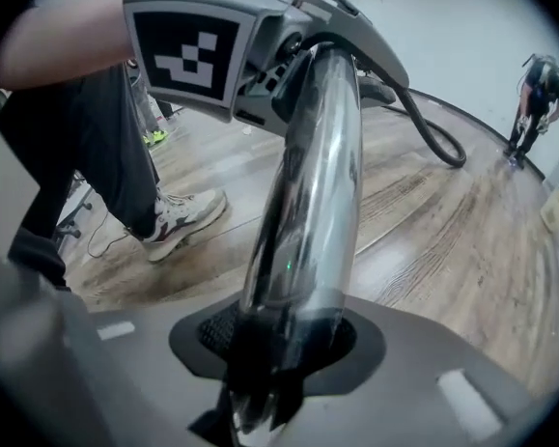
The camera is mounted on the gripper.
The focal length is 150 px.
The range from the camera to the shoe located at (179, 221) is 32.1 centimeters.
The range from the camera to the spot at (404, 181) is 37.6 centimeters.
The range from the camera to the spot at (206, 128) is 102.5 centimeters.
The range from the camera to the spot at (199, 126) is 113.0 centimeters.
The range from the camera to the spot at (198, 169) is 59.4 centimeters.
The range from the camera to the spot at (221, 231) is 36.6 centimeters.
